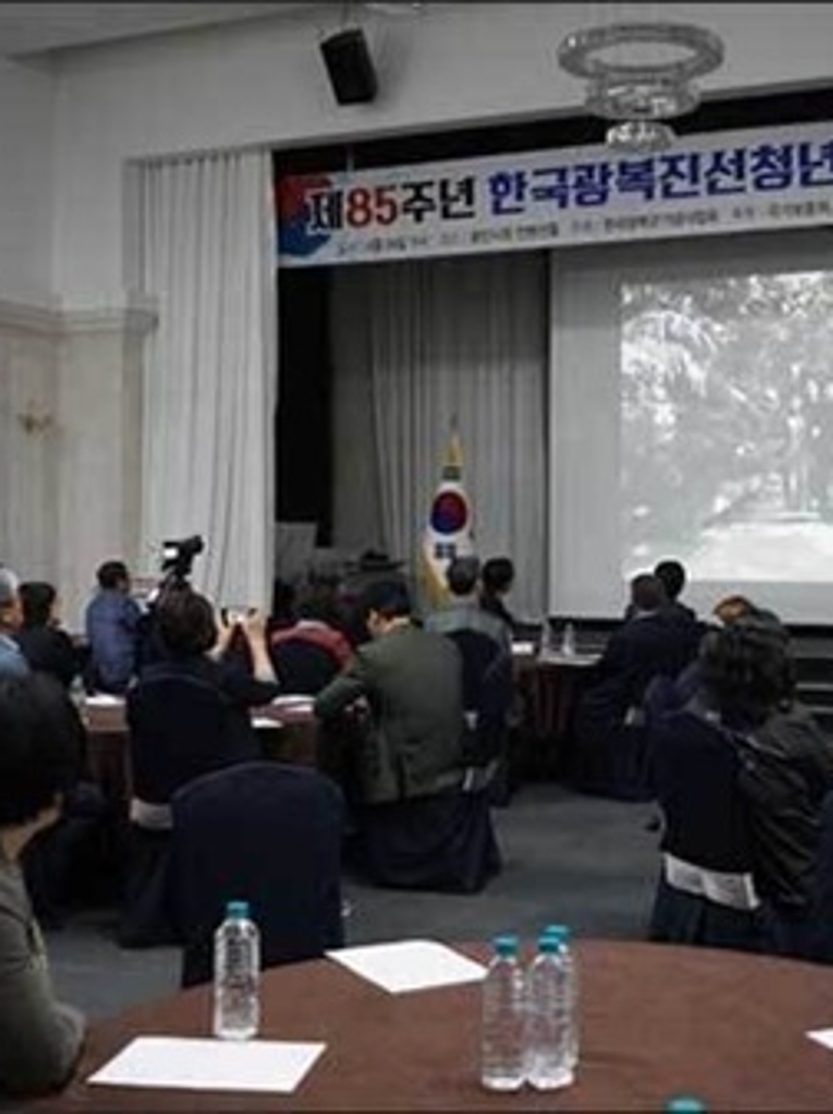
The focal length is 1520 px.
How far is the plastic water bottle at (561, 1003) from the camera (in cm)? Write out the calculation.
Edges: (554, 924), (572, 1078)
Actual span ≈ 21.9 cm
Span in the image = √((572 − 554)² + (1078 − 924)²) = 155 px
Depth = focal length × actual span / span in the image = 1520 × 21.9 / 155 = 214.8 cm
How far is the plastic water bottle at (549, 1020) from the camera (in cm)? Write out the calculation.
Edges: (555, 929), (551, 1091)
Actual span ≈ 21.4 cm
Span in the image = √((555 − 551)² + (1091 − 929)²) = 162 px
Depth = focal length × actual span / span in the image = 1520 × 21.4 / 162 = 200.8 cm
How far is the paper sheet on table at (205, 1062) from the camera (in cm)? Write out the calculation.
Edges: (103, 1063), (312, 1069)
Actual span ≈ 27.2 cm
Span in the image = √((312 − 103)² + (1069 − 1063)²) = 209 px
Depth = focal length × actual span / span in the image = 1520 × 27.2 / 209 = 197.8 cm
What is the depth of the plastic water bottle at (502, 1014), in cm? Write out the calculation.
Edges: (502, 936), (501, 1093)
Actual span ≈ 20.6 cm
Span in the image = √((502 − 501)² + (1093 − 936)²) = 157 px
Depth = focal length × actual span / span in the image = 1520 × 20.6 / 157 = 199.4 cm
